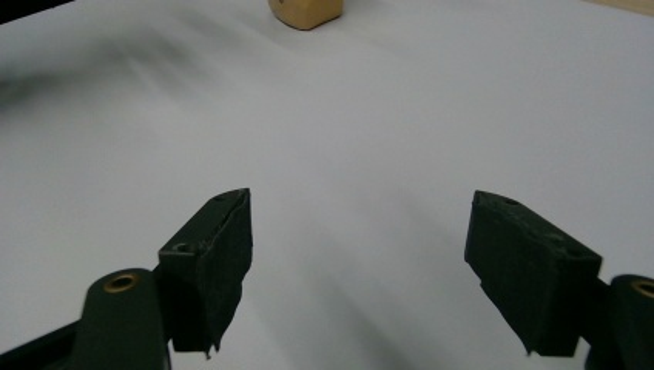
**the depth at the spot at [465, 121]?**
23.2cm

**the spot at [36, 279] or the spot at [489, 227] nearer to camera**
the spot at [489, 227]

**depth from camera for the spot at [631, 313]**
5.8cm

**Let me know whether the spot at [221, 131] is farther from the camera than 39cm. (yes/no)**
no

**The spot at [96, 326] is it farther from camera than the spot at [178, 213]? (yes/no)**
no

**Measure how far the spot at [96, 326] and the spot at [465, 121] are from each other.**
23.2cm

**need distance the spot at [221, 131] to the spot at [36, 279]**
14.4cm

